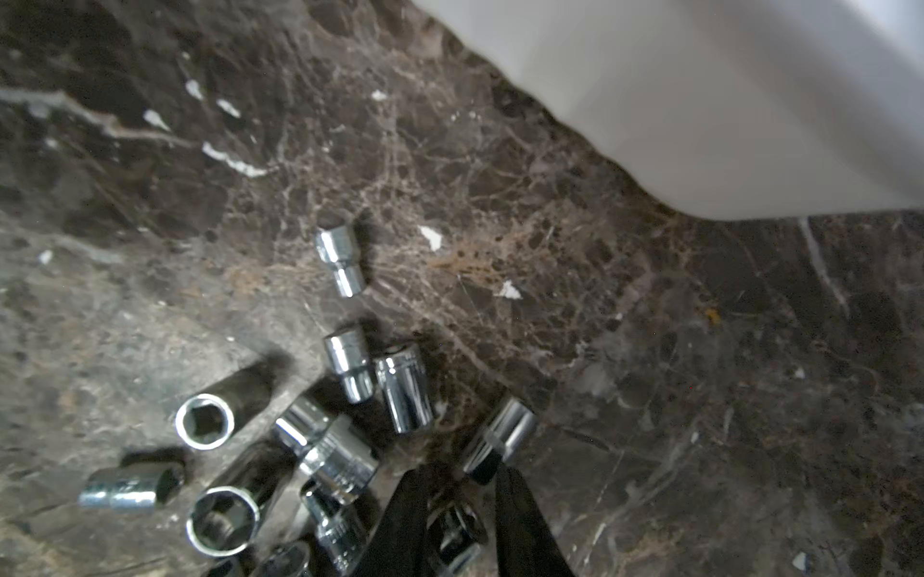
(1) Please report the distance between the lens and the chrome socket @ [511, 423]. I need it in cm.
Solution: 9.9
(2) What gripper opening do I need for the chrome socket @ [511, 423]? I need it in cm.
Solution: 1.2
(3) In the real world, how long is the chrome socket @ [511, 423]? I need it in cm.
Solution: 2.6
